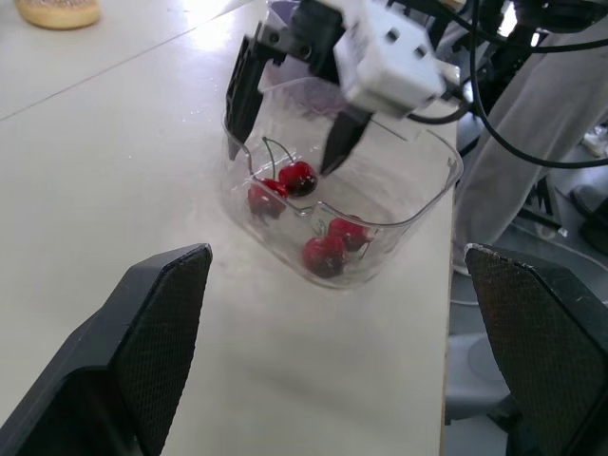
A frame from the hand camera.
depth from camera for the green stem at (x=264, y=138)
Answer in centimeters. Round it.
About 36 cm
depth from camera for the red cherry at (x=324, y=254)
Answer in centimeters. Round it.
About 26 cm
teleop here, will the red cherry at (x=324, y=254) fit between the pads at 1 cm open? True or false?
False
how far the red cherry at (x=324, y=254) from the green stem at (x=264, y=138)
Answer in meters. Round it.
About 0.15 m
